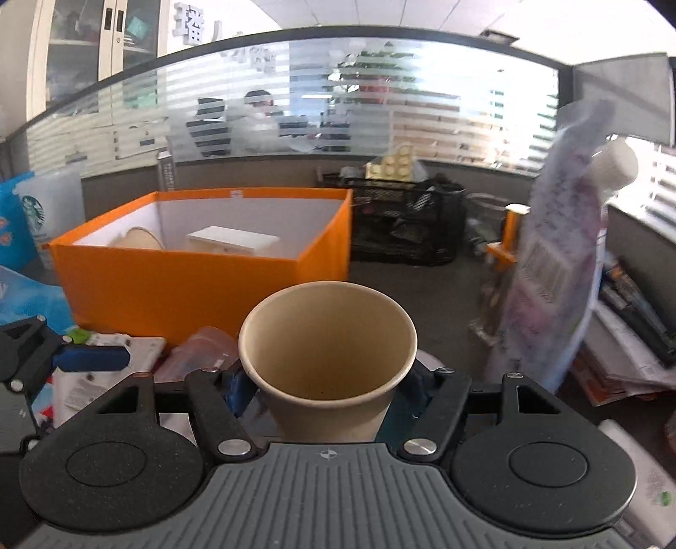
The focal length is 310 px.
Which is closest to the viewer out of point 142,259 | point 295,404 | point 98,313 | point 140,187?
point 295,404

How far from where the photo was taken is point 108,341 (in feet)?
0.662

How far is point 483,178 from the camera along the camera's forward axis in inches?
17.13

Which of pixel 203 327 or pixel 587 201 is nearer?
pixel 587 201

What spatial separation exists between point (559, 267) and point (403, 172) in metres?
0.345

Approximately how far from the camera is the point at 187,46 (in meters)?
1.725

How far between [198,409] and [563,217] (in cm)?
19.0

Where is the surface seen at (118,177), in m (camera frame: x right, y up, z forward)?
(-0.437, 0.217, 0.535)

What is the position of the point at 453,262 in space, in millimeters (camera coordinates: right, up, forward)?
(181, 26, 422)

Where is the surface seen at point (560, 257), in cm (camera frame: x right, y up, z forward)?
(12.5, 1.2, 13.4)

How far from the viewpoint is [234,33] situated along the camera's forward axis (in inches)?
93.21

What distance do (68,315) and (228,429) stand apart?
0.377m

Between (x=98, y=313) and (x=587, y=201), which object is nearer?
(x=587, y=201)

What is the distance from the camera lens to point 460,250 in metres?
0.432

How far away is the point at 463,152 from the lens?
1.411ft

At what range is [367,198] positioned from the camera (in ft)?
1.354

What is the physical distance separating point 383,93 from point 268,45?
0.669ft

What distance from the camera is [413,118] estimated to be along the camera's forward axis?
0.422 meters

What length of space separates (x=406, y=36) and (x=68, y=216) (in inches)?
25.14

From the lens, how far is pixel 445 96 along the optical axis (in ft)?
1.297

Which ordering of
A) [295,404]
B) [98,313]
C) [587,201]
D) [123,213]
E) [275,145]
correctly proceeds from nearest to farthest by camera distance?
1. [295,404]
2. [587,201]
3. [98,313]
4. [123,213]
5. [275,145]

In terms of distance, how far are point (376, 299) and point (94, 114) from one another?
739mm

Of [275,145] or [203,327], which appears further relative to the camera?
[275,145]
